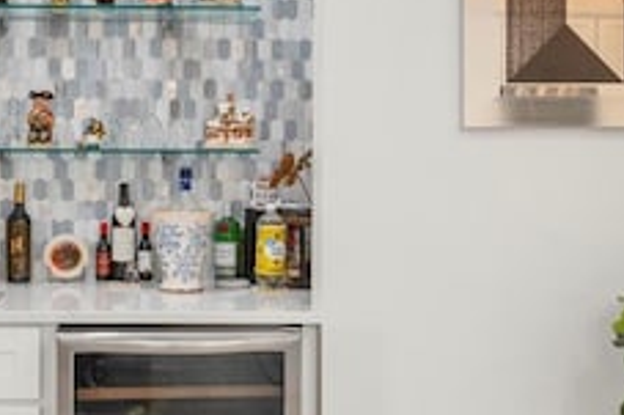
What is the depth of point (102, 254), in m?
3.525
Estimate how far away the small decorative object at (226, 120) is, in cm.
348.0
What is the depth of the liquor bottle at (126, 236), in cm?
352.7
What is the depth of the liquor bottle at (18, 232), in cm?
351.2
